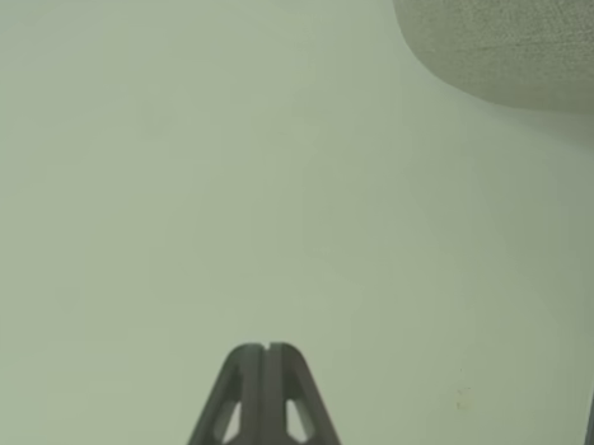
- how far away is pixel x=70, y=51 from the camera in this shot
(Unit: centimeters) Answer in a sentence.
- It's roughly 53.9 centimetres from the lens.
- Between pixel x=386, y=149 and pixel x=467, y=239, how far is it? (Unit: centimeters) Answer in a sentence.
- That's roughly 12.6 centimetres.
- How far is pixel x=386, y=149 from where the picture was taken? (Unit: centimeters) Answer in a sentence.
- I'd estimate 60.6 centimetres.
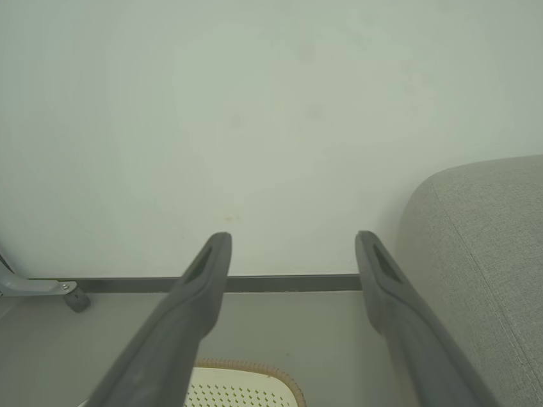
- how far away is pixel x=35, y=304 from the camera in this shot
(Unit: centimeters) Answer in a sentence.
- It's roughly 90.6 centimetres from the lens.
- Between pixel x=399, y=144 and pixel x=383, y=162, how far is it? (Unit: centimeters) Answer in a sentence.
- That's roughly 4.1 centimetres.
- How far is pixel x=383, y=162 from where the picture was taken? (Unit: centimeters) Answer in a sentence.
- I'd estimate 55.3 centimetres.
